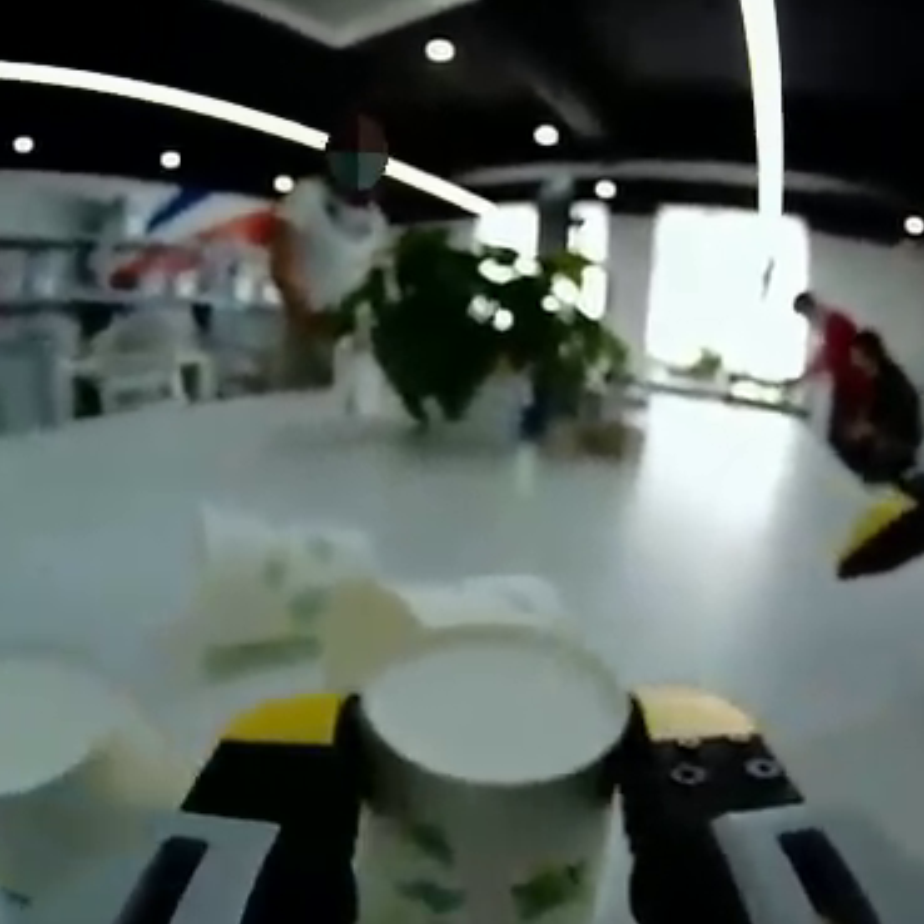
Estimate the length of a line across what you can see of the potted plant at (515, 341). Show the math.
Physical span: about 41.5 cm
Opposite edges: (337, 312), (626, 359)
Apparent span = sqrt((626 - 337)^2 + (359 - 312)^2) = 293 px
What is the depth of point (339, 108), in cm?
363.1
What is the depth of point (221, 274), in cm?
461.9
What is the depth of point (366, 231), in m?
1.492
